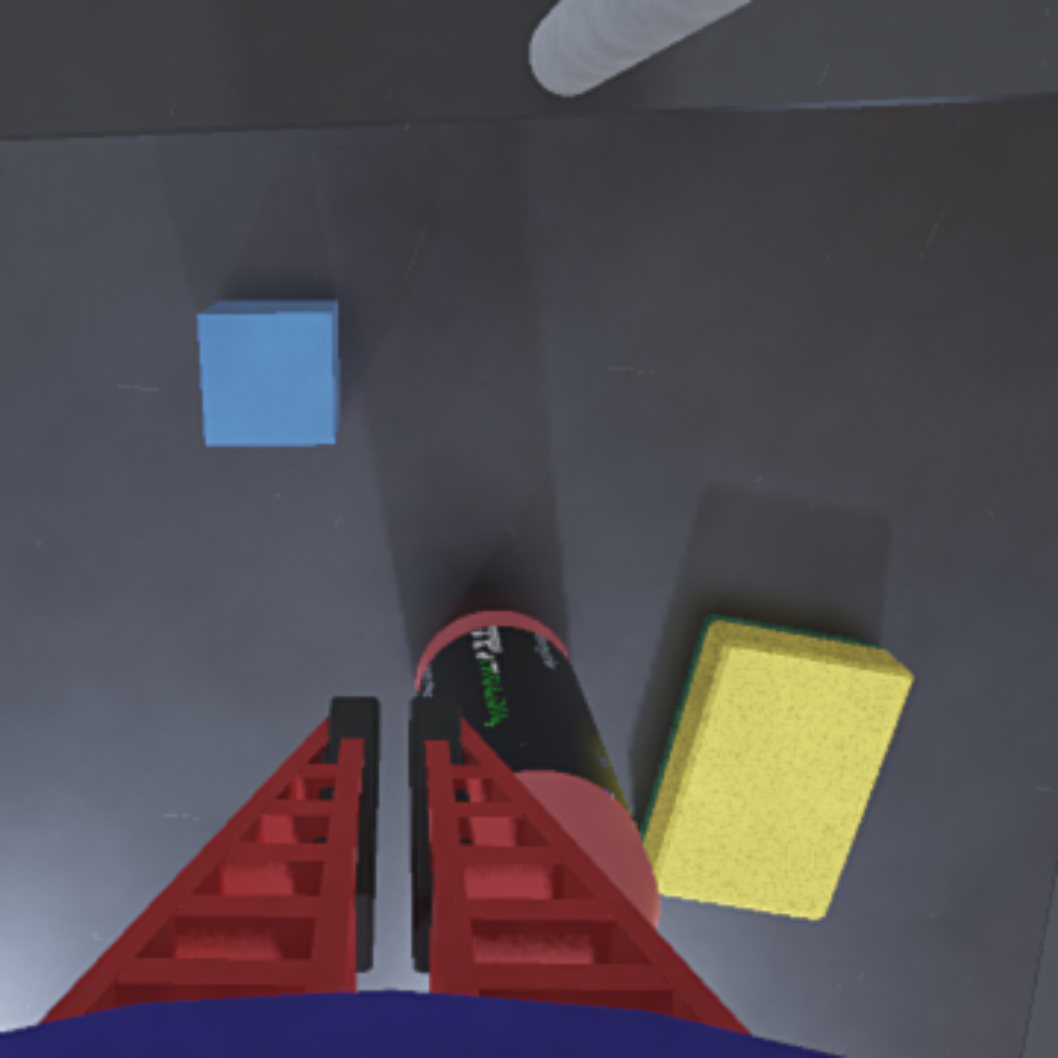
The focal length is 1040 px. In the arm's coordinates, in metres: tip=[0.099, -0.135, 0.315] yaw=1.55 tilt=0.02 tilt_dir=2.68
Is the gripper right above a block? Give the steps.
Block: pixel (268, 371)
Where the gripper would land: (389, 372)
Gap right in the picture: about -0.038 m
Gap up in the picture: about 0.006 m
Picture right, in the arm's axes = (cos(yaw), sin(yaw)) = (cos(1.55), sin(1.55)) = (0.021, 1.000)
Picture up, in the arm's axes = (-sin(yaw), cos(yaw)) = (-1.000, 0.021)
Move = gap right * picture right + gap up * picture up = -0.038 * (0.021, 1.000) + 0.006 * (-1.000, 0.021) = (-0.007, -0.038) m
New position = tip + move = (0.099, -0.135) + (-0.007, -0.038) = (0.092, -0.173) m
Distance to move = sqrt((-0.007)^2 + (-0.038)^2) = 0.039 m
Lined up (within 0.02 m)? 0.039 >= 0.02, so no
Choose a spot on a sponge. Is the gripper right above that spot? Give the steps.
Sponge: pixel (771, 765)
Where the gripper would land: (389, 372)
Gap right in the picture: about 0.142 m
Gap up in the picture: about -0.141 m
Picture right, in the arm's axes = (cos(yaw), sin(yaw)) = (cos(1.55), sin(1.55)) = (0.021, 1.000)
Picture up, in the arm's axes = (-sin(yaw), cos(yaw)) = (-1.000, 0.021)
Move = gap right * picture right + gap up * picture up = 0.142 * (0.021, 1.000) + (-0.141) * (-1.000, 0.021) = (0.144, 0.139) m
New position = tip + move = (0.099, -0.135) + (0.144, 0.139) = (0.243, 0.004) m
Distance to move = sqrt(0.144^2 + 0.139^2) = 0.200 m
Lined up (within 0.02 m)? 0.200 >= 0.02, so no
